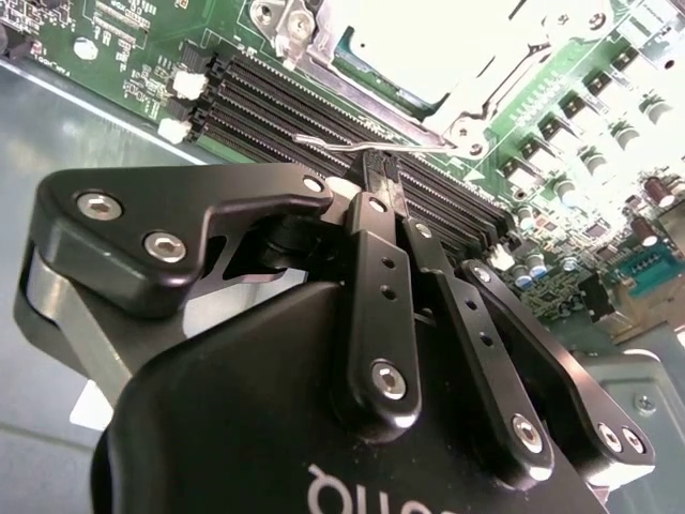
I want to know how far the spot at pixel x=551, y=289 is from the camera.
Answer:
Around 23.0 cm
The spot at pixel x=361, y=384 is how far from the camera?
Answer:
Around 6.6 cm
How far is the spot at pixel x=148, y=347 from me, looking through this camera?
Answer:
Around 6.9 cm
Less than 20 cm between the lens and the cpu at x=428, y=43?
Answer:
Yes
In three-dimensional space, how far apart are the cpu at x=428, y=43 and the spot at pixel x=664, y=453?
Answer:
Around 17.4 cm
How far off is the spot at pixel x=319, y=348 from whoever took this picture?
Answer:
Around 7.8 cm
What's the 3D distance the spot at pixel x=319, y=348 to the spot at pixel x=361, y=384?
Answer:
Around 1.4 cm
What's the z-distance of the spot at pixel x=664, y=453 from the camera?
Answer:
Around 15.9 cm
